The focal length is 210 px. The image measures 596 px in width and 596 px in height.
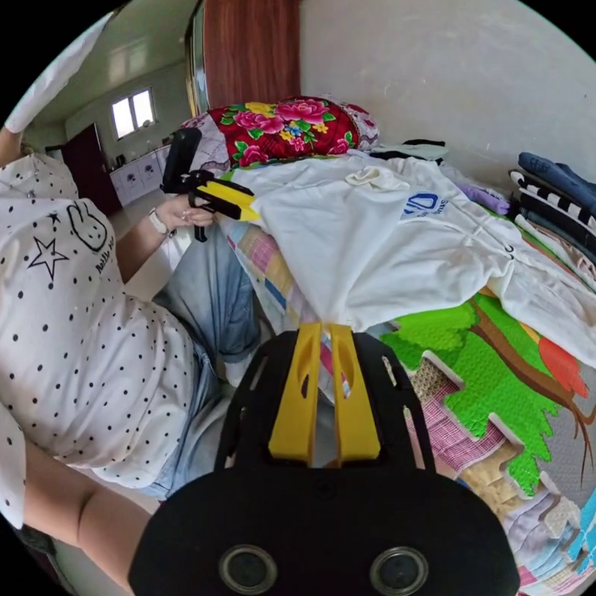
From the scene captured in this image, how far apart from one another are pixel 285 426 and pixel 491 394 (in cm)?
18.4

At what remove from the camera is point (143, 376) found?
250mm

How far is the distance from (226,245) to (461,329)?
0.591 metres

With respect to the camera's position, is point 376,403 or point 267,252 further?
point 267,252

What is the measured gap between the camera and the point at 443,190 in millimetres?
444

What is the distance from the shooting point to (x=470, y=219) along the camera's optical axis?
0.317 m

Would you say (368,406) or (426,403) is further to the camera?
(426,403)

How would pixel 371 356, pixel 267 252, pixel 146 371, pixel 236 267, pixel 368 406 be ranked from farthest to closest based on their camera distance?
pixel 236 267, pixel 267 252, pixel 146 371, pixel 371 356, pixel 368 406

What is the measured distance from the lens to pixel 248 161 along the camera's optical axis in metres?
0.786

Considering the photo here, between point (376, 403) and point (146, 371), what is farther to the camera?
point (146, 371)

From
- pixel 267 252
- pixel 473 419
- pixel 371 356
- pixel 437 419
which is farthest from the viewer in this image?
pixel 267 252

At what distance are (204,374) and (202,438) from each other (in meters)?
0.128

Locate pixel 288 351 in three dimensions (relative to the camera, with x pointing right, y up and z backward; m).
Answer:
(-0.004, -0.024, -0.094)

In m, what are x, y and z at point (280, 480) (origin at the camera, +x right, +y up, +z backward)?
(-0.006, -0.046, -0.042)

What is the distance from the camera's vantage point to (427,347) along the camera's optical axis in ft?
0.550

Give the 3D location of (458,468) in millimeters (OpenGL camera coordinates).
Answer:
(153, -163, -123)

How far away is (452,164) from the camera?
0.748 metres

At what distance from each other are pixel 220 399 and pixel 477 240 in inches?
22.15

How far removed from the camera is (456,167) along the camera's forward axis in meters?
0.735

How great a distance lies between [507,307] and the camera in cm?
16.7

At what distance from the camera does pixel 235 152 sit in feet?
2.443

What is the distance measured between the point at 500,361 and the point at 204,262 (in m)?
0.647

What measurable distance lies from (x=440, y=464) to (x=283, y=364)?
0.632 feet
